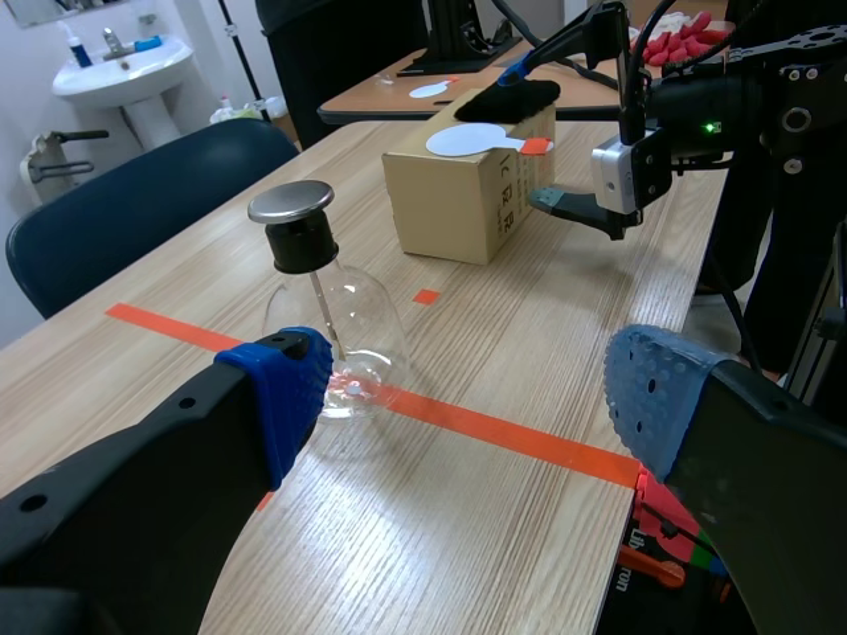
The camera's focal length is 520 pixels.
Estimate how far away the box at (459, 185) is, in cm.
49.1
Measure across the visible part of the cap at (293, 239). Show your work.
Real size ≈ 5.3 cm
Opposite edges: (290, 183), (296, 272)
Size in pixels = √((296 - 290)² + (272 - 183)²) = 89 px
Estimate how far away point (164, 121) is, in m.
2.402
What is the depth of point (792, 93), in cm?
32.2
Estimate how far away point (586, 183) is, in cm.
56.6
